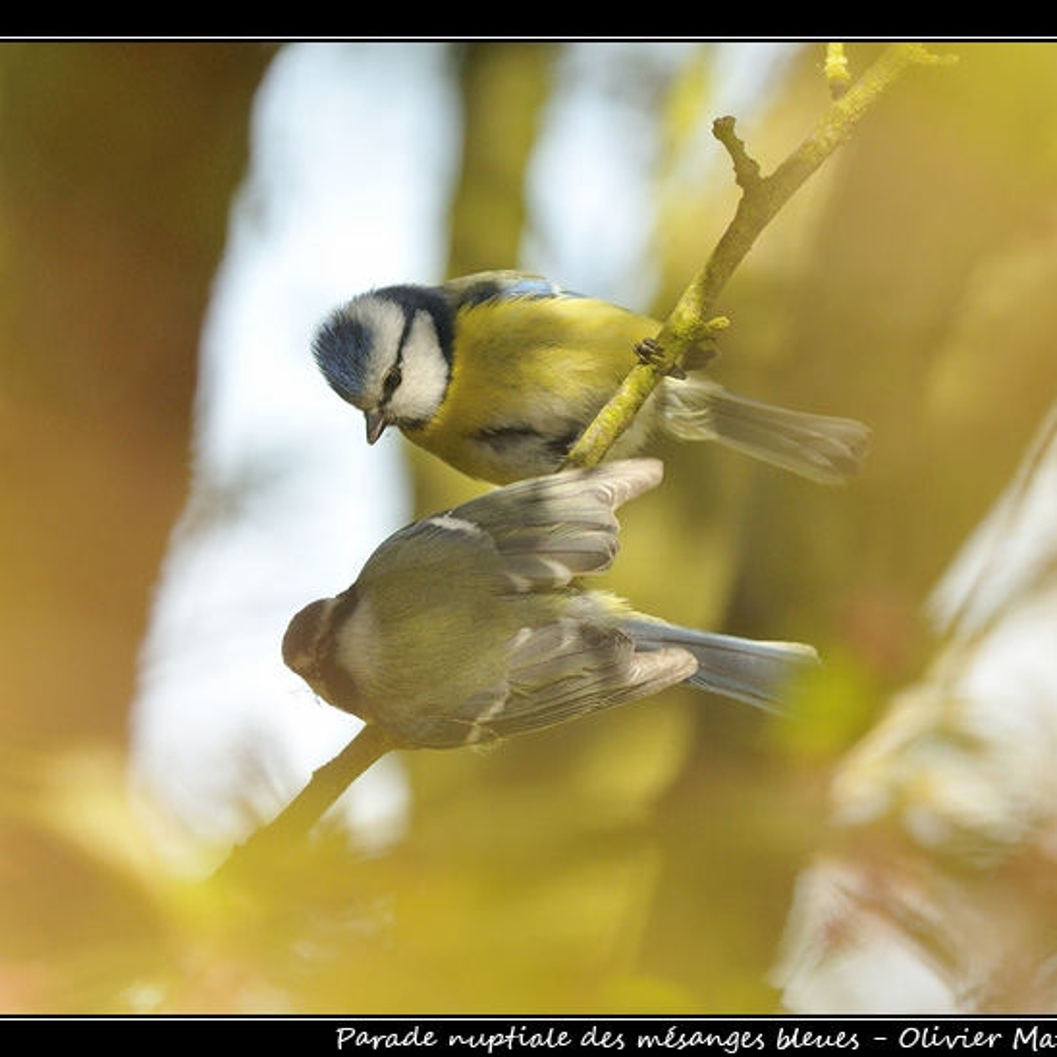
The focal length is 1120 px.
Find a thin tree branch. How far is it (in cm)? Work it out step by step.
Position in the image: (639, 386)
Edge pixels: (228, 872), (894, 45)
Size in the image = sqrt((894 - 228)**2 + (872 - 45)**2) = 1062 px
Physical size ~ 21.5 cm
Distance = focal length * physical size / size in the image = 1120 * 21.5 / 1062 = 22.7 cm
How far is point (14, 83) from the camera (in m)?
0.270
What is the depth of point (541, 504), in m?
0.239
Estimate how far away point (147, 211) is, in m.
0.283
